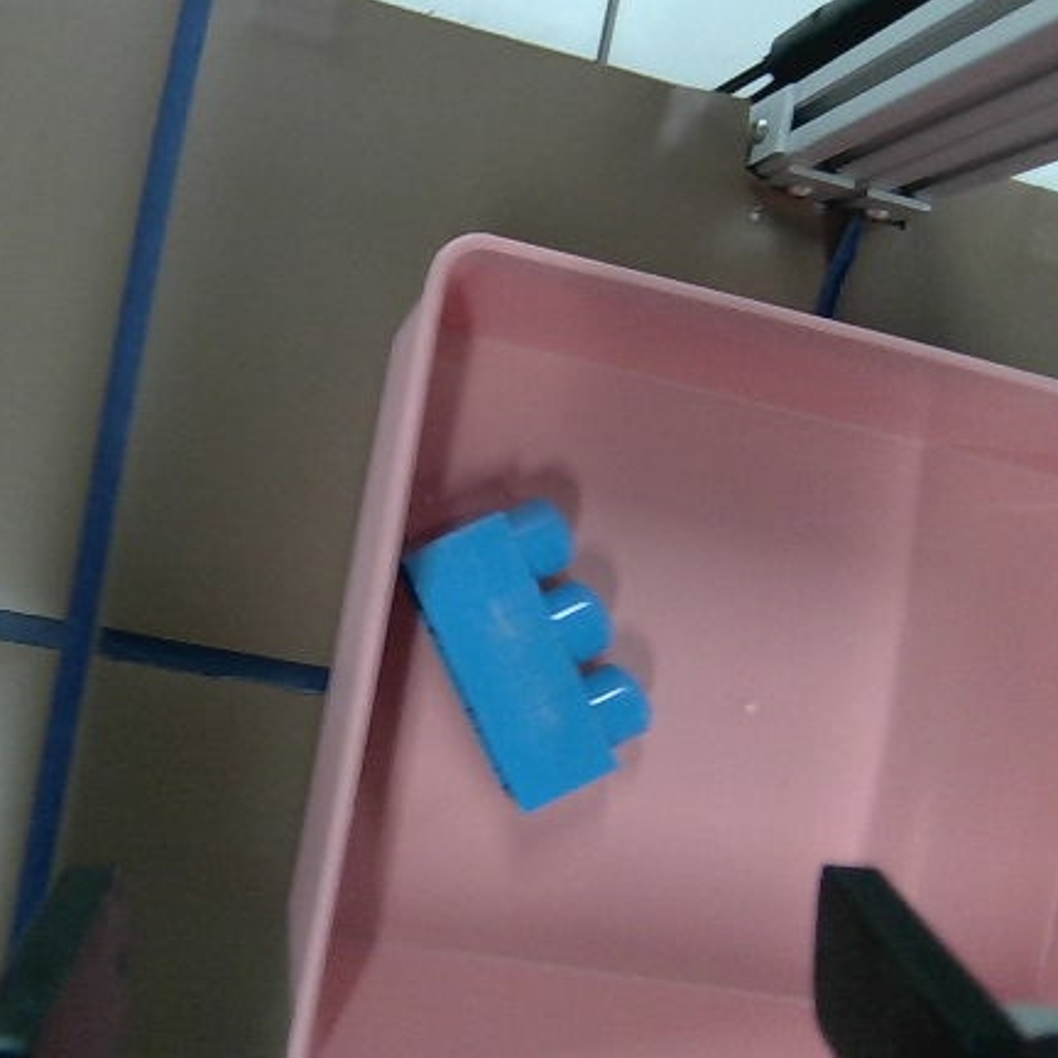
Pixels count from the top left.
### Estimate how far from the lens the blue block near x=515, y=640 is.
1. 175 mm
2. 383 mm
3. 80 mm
2.

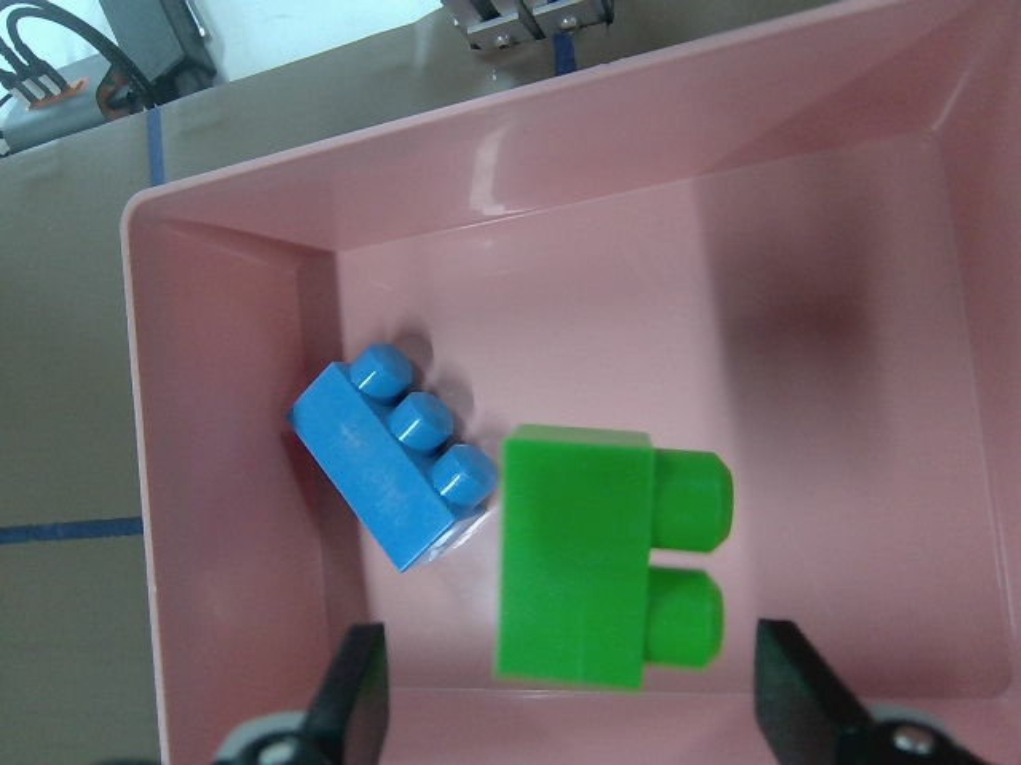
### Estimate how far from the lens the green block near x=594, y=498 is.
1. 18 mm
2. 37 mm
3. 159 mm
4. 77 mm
3.

